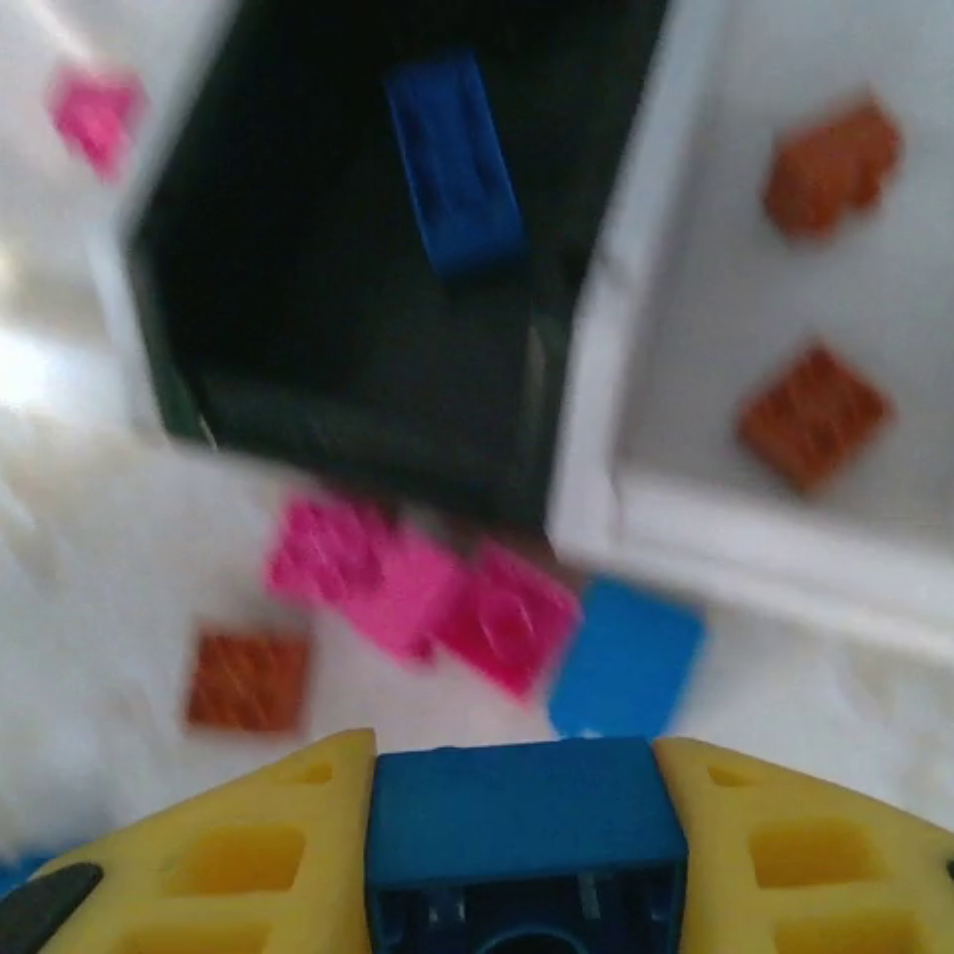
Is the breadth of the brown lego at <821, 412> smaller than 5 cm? Yes.
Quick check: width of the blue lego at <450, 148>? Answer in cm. 3.1
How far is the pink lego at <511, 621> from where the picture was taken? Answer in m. 0.217
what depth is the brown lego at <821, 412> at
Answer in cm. 21.4
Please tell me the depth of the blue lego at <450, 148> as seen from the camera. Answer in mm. 254
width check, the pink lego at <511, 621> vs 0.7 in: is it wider Yes.
